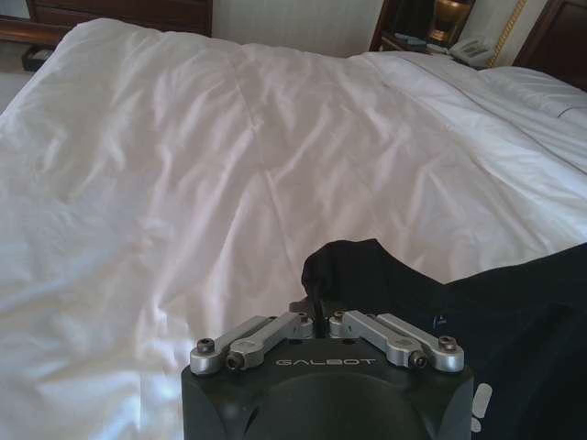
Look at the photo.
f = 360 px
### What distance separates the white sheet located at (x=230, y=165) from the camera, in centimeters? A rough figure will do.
approximately 68 cm

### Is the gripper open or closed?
The gripper appears to be closed, with its fingers brought together near the dark fabric.

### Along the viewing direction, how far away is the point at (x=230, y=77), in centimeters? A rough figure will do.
approximately 103 cm

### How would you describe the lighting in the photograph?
The scene is dimly and softly lit, with the dark areas showing little detail.

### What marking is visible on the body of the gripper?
The word "GALBOT"

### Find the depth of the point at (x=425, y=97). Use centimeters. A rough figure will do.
approximately 122 cm

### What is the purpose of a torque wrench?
A torque wrench is used to tighten a fastener to a specified torque.

